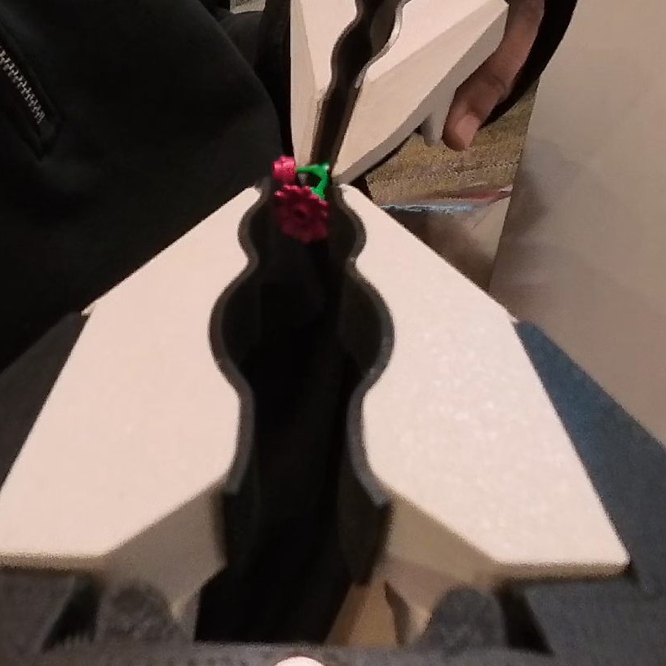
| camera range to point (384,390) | 0.085 m |
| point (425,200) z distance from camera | 0.324 m |
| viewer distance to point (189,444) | 0.077 m |
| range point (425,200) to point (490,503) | 0.268 m |
